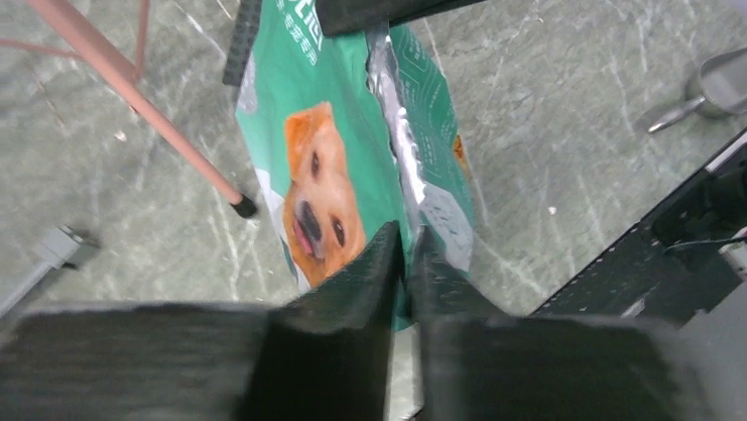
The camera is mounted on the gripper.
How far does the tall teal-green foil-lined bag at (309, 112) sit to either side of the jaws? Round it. 5 cm to the left.
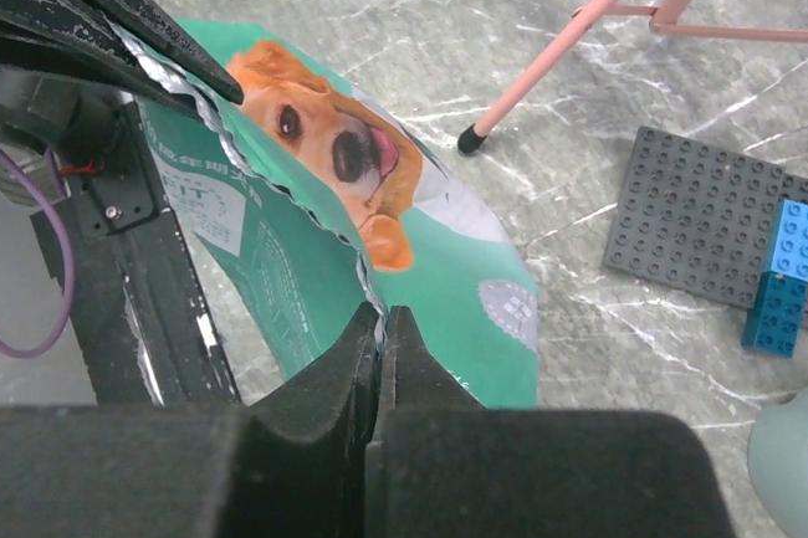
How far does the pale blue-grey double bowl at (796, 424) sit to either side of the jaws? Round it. 31 cm to the right.
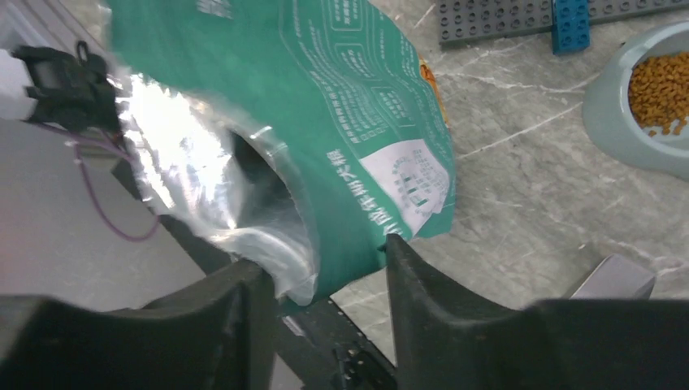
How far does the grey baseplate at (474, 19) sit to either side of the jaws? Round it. 15 cm to the right.
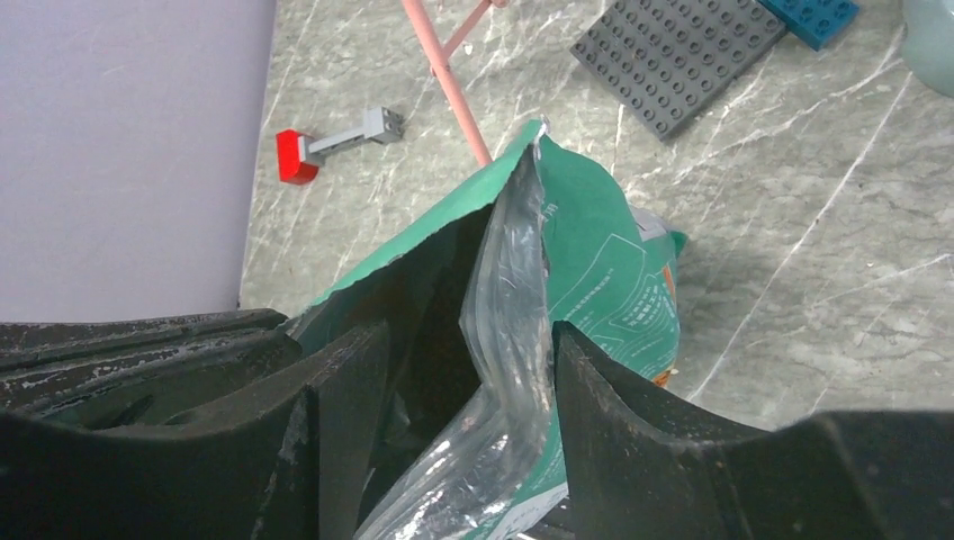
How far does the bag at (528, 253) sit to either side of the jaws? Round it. 2 cm to the right.
